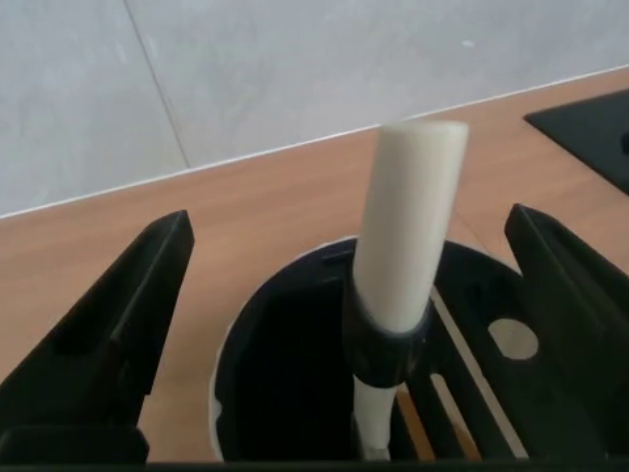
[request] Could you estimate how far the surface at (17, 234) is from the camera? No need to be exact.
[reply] About 560 millimetres.
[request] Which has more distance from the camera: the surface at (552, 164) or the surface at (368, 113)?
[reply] The surface at (368, 113).
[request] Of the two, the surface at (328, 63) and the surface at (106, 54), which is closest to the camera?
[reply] The surface at (106, 54).
